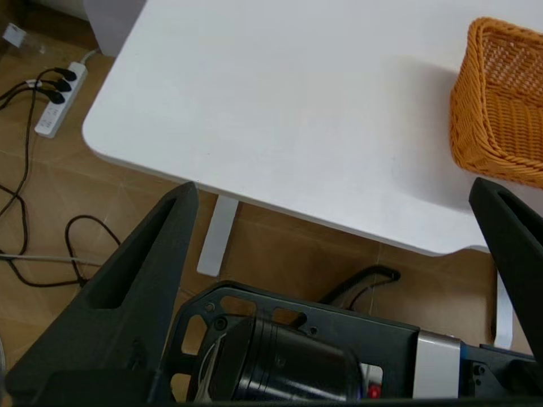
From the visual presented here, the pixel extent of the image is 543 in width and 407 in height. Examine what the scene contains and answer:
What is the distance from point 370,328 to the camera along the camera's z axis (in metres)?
0.35

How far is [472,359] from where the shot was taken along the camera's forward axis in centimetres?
34.7

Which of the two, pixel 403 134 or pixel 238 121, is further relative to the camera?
pixel 403 134

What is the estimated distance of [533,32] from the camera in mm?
396

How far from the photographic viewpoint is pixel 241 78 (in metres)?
0.41

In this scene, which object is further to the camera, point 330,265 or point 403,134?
point 330,265

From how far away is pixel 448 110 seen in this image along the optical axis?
17.89 inches

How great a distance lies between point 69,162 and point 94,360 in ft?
3.72

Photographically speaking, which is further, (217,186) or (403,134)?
(403,134)

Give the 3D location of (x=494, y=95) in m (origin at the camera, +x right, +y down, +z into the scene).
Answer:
(0.298, -0.145, 0.458)

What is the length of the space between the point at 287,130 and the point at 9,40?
1048mm

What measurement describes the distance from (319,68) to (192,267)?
0.73 metres

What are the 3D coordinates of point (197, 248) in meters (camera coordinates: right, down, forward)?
(-0.203, 0.126, 1.048)

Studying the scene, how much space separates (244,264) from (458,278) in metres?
0.69

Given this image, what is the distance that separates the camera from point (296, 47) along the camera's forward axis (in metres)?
0.44

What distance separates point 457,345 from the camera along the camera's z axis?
35.0 centimetres

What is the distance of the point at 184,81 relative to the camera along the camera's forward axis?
0.40 metres
